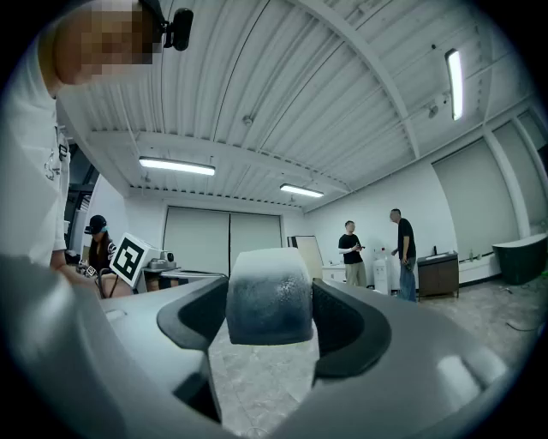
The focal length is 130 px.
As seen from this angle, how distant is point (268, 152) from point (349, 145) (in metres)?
1.498

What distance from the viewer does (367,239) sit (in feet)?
9.950

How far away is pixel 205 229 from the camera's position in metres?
3.489

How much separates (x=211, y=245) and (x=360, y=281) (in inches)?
154.26

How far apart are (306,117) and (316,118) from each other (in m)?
0.143

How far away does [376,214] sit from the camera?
287.3cm

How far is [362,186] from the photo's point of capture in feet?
10.079

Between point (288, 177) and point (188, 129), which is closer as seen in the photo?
point (188, 129)

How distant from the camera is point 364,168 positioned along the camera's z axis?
2646 mm

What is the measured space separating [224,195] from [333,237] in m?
3.667

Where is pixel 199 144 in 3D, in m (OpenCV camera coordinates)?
(-1.092, -1.075, 1.639)

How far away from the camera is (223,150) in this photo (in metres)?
1.809

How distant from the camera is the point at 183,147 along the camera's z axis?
60.33 inches

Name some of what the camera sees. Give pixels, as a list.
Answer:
- block [268,308]

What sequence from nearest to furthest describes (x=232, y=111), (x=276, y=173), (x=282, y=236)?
(x=232, y=111) → (x=276, y=173) → (x=282, y=236)

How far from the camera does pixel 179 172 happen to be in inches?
92.30

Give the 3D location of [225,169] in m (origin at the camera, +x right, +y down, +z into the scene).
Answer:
(-0.954, -0.964, 2.481)

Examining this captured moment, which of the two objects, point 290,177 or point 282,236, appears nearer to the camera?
point 290,177
